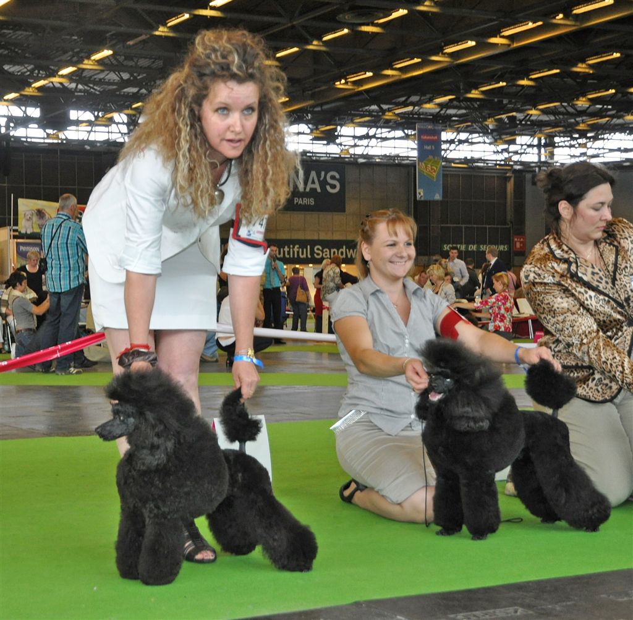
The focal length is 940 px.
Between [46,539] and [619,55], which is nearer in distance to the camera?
[46,539]

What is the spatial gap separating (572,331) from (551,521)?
72 cm

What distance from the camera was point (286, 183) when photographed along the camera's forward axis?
256cm

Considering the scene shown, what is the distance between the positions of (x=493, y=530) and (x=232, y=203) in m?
1.29

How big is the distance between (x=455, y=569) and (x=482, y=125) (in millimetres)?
27528

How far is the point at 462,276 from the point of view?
1873cm

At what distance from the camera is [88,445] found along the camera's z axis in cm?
505

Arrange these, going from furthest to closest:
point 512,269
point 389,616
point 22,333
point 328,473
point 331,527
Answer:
1. point 512,269
2. point 22,333
3. point 328,473
4. point 331,527
5. point 389,616

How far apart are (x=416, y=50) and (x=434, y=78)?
474cm

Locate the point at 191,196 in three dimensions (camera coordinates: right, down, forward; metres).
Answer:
(-0.32, -0.29, 2.41)

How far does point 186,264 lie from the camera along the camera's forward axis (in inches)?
107

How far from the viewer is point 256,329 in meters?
6.31

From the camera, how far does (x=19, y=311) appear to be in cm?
1095

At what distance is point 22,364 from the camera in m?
4.20

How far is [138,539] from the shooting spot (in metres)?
2.40

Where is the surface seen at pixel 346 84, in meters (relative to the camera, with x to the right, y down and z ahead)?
(0.75, -5.68, 23.64)

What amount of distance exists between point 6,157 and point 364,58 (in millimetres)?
12964

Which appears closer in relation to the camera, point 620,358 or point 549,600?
point 549,600

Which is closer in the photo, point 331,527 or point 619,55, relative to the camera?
point 331,527

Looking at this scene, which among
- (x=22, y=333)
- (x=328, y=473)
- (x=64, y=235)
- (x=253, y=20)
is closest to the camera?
(x=328, y=473)

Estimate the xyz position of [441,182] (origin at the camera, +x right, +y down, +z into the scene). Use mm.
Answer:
(3212, -3299, 24219)

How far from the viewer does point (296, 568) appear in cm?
252

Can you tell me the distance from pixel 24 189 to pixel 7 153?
1751mm
